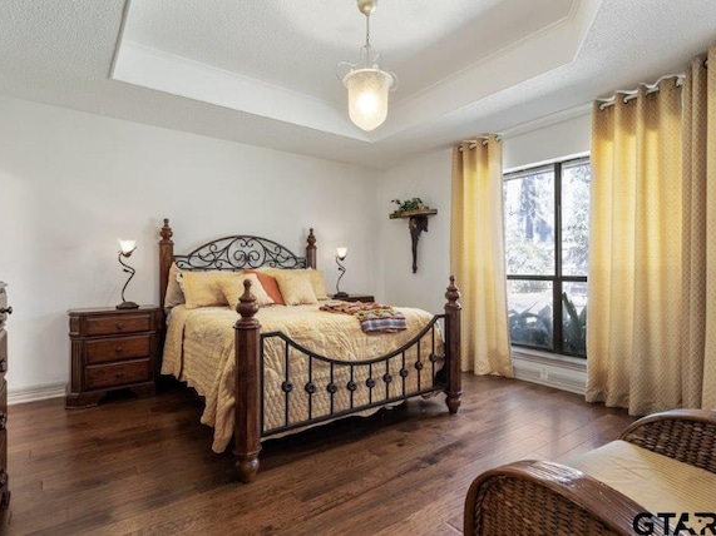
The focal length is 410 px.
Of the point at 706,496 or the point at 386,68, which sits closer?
the point at 706,496

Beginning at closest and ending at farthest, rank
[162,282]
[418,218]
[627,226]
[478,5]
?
1. [478,5]
2. [627,226]
3. [162,282]
4. [418,218]

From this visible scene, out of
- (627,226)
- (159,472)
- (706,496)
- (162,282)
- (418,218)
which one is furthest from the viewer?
(418,218)

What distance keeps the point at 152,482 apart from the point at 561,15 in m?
3.57

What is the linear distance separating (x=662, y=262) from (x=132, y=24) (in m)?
3.94

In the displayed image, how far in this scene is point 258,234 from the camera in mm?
4436

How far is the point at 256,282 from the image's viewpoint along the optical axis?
11.8 feet

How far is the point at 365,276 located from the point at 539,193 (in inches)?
91.8

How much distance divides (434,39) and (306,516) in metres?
3.00

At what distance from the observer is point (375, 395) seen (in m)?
2.74

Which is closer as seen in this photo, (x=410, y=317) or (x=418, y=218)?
(x=410, y=317)

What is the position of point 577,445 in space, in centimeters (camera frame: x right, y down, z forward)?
(132, 107, 245)

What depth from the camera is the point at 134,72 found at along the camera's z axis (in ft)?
9.50

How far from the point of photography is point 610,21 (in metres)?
2.21

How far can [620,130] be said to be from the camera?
309 cm

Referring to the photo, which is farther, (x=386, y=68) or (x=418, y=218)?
(x=418, y=218)

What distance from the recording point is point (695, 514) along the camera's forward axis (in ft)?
3.07

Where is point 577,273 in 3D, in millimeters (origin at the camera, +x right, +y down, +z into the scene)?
(1962, 51, 3645)

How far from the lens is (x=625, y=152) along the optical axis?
10.2ft

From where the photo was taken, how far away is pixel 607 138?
3231mm

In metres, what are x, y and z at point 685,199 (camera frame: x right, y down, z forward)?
(2.15, -0.45, 2.68)

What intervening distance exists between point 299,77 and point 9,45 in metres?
1.89

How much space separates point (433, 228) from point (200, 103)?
2.77m
